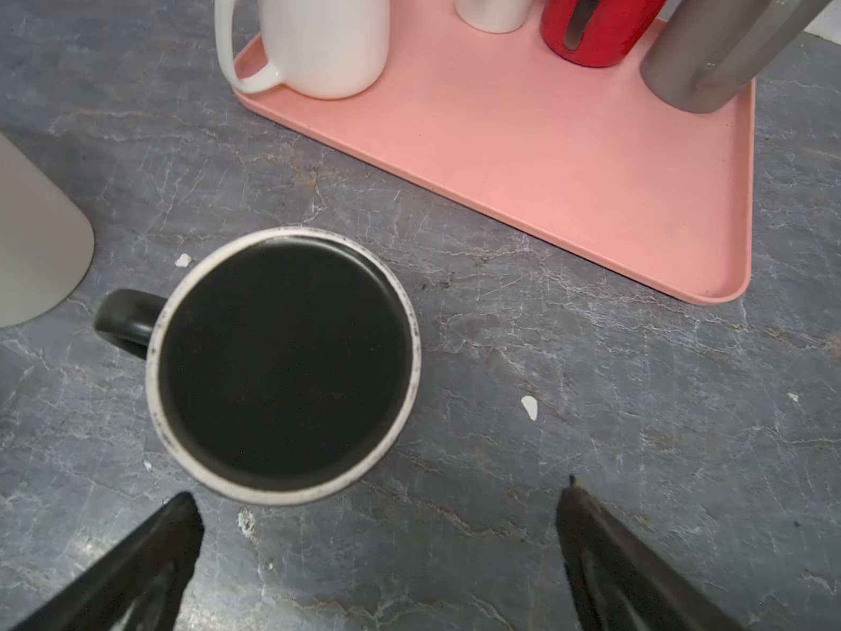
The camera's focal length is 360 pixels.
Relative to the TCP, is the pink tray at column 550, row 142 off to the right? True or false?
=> true
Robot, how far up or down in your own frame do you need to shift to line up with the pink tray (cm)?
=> up: 6.8 cm
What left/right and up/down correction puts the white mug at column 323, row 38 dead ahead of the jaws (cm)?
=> left: 3.2 cm, then up: 12.8 cm
